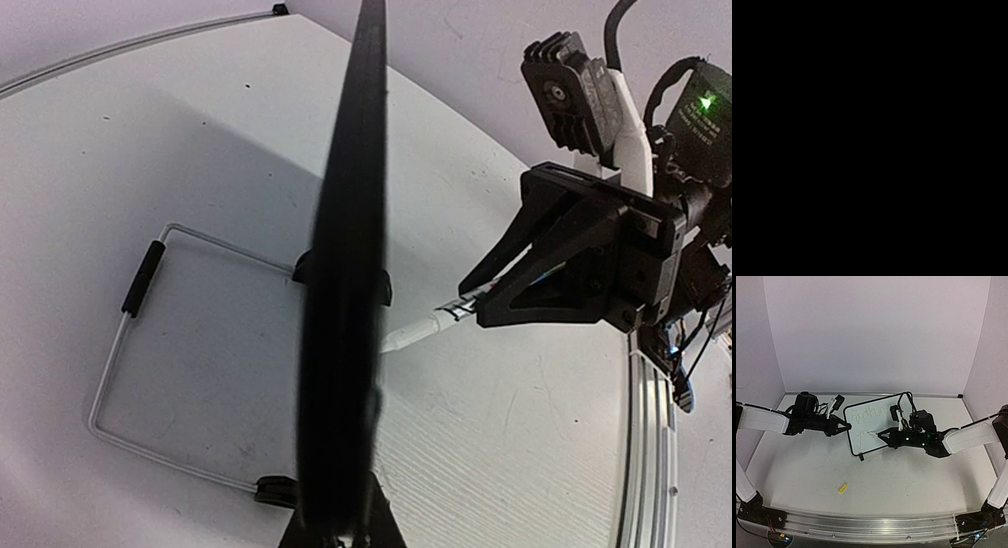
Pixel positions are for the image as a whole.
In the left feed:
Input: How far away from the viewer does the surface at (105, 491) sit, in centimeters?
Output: 16.4 centimeters
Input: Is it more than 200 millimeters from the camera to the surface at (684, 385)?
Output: Yep
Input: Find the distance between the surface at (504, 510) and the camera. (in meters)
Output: 0.257 meters
